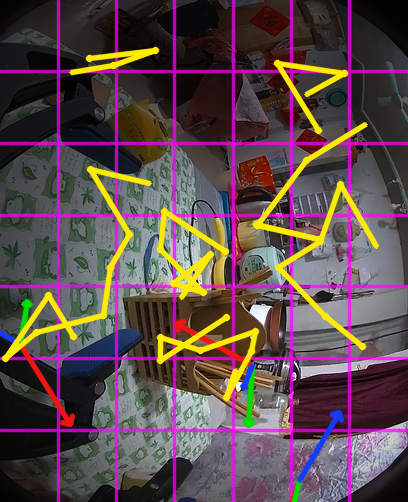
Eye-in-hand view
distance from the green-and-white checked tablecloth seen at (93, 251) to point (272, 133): 2.98 metres
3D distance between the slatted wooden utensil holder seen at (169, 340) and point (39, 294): 0.18 metres
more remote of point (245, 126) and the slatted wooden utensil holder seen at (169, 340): point (245, 126)
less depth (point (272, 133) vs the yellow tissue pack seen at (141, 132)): the yellow tissue pack seen at (141, 132)
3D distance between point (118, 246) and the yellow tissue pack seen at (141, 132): 0.20 metres
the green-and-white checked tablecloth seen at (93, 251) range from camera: 0.24 metres
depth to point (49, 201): 0.18 metres
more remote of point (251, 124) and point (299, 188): point (299, 188)
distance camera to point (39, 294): 0.16 metres
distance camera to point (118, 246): 0.28 metres
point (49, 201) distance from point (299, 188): 2.59 metres
